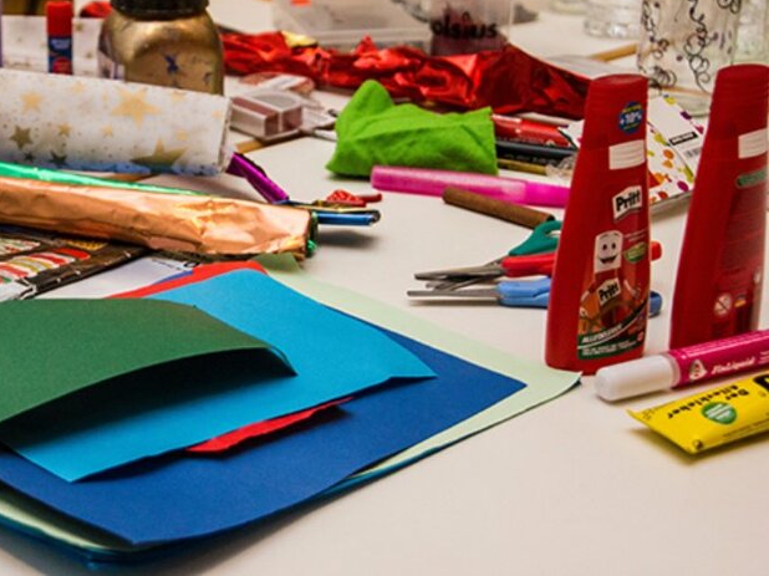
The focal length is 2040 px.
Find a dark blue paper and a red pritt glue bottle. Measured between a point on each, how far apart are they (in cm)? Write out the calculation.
Dark blue paper: at (258, 462), depth ≈ 102.1 cm
Red pritt glue bottle: at (605, 236), depth ≈ 109.6 cm
Difference in the image plane ≈ 21.9 cm
Depth difference = 109.6 - 102.1 = 7.5 cm
Straight-line distance = √(difference in the image plane² + depth difference²) = √(21.9² + 7.5²) = 23.1 cm
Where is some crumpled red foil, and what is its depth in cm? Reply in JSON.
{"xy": [421, 72], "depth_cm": 156.2}
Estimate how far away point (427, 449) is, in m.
1.046
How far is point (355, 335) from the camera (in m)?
1.131
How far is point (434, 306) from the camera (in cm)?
120.0
